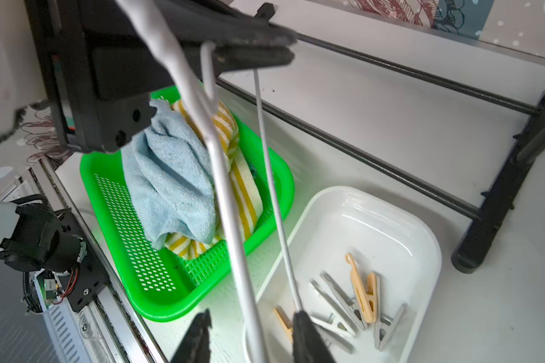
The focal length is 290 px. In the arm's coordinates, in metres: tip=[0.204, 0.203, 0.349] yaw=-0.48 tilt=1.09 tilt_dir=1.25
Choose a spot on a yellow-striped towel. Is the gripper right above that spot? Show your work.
Yellow-striped towel: at (185, 247)
Where the gripper would land: (329, 360)
Gap right in the picture ≈ -0.194 m
Gap up in the picture ≈ 0.137 m
Picture right, in the arm's axes = (cos(yaw), sin(yaw)) = (cos(-0.48), sin(-0.48)) = (0.887, -0.462)
Picture up, in the arm's axes = (-sin(yaw), cos(yaw)) = (0.462, 0.887)
Move = gap right × picture right + gap up × picture up = -0.194 × (0.887, -0.462) + 0.137 × (0.462, 0.887) = (-0.109, 0.211) m
New position = tip + move = (0.204, 0.203) + (-0.109, 0.211) = (0.095, 0.414) m
Length of the move = √((-0.109)² + 0.211²) = 0.237 m
Lined up (within 0.02 m)? 0.237 ≥ 0.02, so no
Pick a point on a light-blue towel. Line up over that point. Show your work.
Light-blue towel: at (168, 172)
Where the gripper would land: (329, 360)
Gap right in the picture ≈ -0.189 m
Gap up in the picture ≈ 0.214 m
Picture right, in the arm's axes = (cos(yaw), sin(yaw)) = (cos(-0.48), sin(-0.48)) = (0.887, -0.462)
Picture up, in the arm's axes = (-sin(yaw), cos(yaw)) = (0.462, 0.887)
Move = gap right × picture right + gap up × picture up = -0.189 × (0.887, -0.462) + 0.214 × (0.462, 0.887) = (-0.069, 0.277) m
New position = tip + move = (0.204, 0.203) + (-0.069, 0.277) = (0.135, 0.480) m
Length of the move = √((-0.069)² + 0.277²) = 0.285 m
Lined up before the move (within 0.02 m)? 0.285 ≥ 0.02, so no
